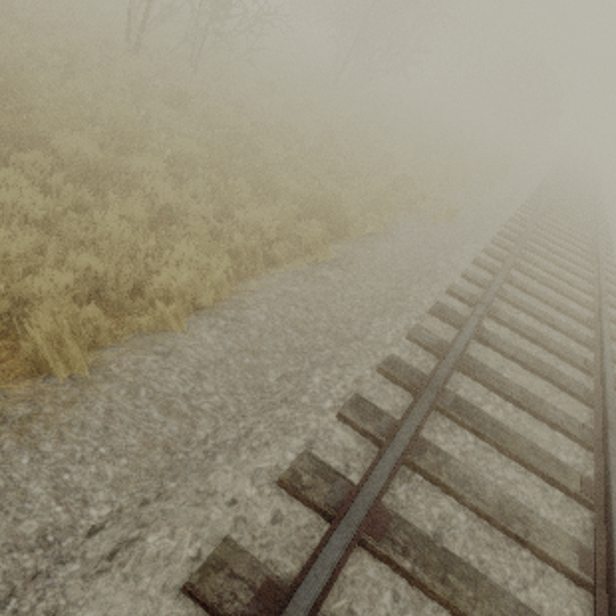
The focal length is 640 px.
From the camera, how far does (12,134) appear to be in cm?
728

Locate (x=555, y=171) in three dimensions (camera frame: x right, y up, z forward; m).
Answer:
(11.29, 6.37, 29.36)

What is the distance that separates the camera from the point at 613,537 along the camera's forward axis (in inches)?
182

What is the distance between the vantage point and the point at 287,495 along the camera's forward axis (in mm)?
3888

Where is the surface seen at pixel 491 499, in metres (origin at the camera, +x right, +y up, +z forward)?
(1.27, -1.31, 4.68)

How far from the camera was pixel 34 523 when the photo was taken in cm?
316

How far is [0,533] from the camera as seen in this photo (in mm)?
3038

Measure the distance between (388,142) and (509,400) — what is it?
49.4 feet

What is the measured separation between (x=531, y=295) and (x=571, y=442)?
4072mm

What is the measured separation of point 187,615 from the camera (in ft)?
9.73

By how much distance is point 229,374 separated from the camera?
4.94m

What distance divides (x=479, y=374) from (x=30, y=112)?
7.13 m

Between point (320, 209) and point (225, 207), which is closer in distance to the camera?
point (225, 207)

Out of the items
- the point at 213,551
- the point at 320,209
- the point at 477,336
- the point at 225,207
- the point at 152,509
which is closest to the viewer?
the point at 213,551

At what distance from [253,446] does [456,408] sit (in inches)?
84.9

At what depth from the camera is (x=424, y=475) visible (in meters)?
4.64

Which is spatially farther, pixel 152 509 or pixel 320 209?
pixel 320 209

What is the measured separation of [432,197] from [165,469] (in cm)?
1218

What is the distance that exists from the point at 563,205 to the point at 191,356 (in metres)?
18.2

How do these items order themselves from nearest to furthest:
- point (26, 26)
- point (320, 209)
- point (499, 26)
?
point (320, 209) < point (26, 26) < point (499, 26)

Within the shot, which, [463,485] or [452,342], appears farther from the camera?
[452,342]

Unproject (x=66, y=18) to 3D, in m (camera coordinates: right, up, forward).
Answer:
(-5.79, 6.95, 14.32)
